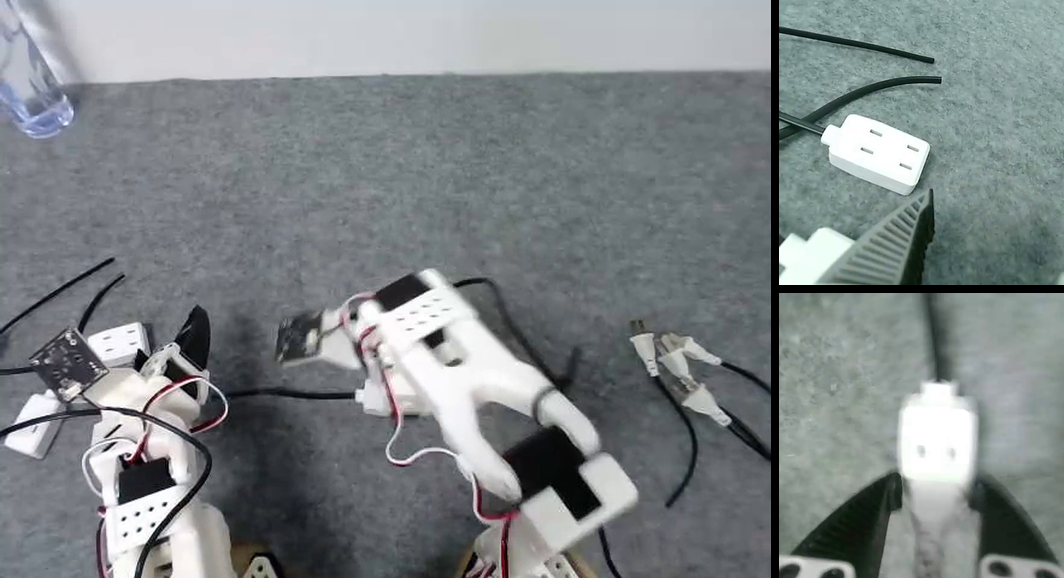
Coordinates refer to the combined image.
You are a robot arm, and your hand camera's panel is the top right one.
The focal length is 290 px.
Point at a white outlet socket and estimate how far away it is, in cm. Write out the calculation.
Location: (878, 151)
Edge pixels: (824, 131), (922, 171)
Apparent span = √((922 − 824)² + (171 − 131)²) = 106 px
Actual span ≈ 5.6 cm
Distance = focal length × actual span ÷ apparent span = 290 × 5.6 ÷ 106 = 15.3 cm
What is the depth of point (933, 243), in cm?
16.2
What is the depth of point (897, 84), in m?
0.20
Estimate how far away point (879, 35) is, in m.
0.23
